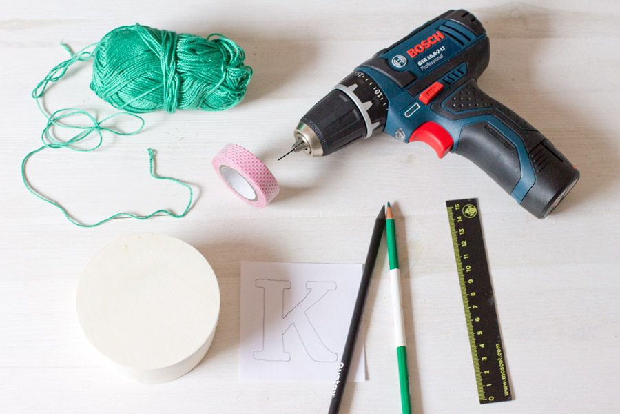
Hey, how wide's the paper with letter k? In mm, please. Tell me briefly.
Close to 101 mm.

I'm curious how wide the white round wooden lid is. In mm, please. Tell me briefly.
It's about 107 mm across.

distance camera the white round wooden lid
In mm, please. Tell me briefly.
Around 602 mm.

How far from the camera would you say the paper with letter k is? In mm, please. Tell me briefly.
The depth is 645 mm.

